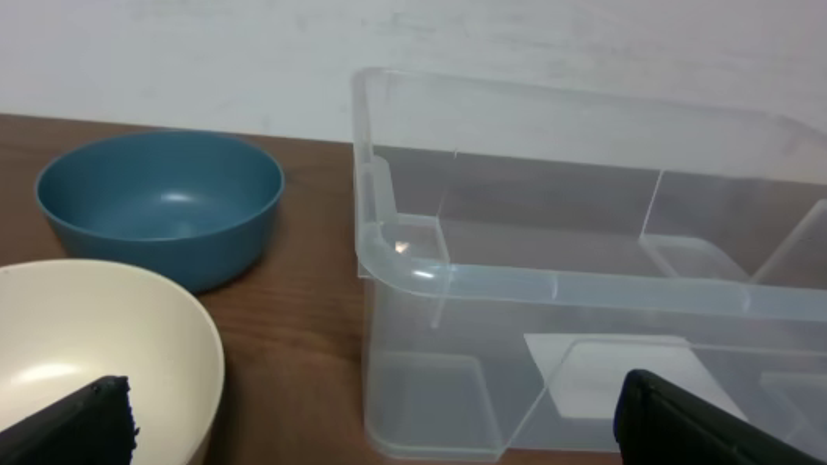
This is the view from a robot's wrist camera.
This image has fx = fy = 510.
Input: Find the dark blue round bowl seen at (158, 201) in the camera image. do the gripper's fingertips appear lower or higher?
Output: Lower
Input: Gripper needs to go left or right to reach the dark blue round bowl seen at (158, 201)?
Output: Left
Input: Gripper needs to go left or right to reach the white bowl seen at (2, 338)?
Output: Left
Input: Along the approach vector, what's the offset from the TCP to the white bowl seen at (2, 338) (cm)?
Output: About 14.4 centimetres
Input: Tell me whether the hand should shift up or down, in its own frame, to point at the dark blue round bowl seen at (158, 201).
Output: Down
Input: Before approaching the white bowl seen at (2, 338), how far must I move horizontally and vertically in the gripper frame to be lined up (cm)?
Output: Left by 19.5 centimetres, down by 10.5 centimetres
